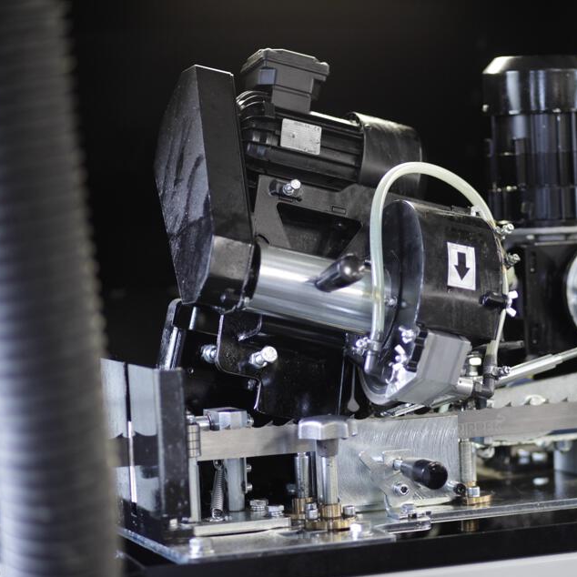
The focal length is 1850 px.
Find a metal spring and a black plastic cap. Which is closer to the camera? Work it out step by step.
Metal spring: pixel (217, 492), depth ≈ 180.1 cm
Black plastic cap: pixel (540, 85), depth ≈ 199.1 cm
Comparison: 180.1 < 199.1
Closer: metal spring
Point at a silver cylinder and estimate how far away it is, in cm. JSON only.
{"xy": [304, 295], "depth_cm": 173.7}
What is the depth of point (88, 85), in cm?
198.4
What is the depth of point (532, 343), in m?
1.993
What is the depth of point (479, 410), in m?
1.861
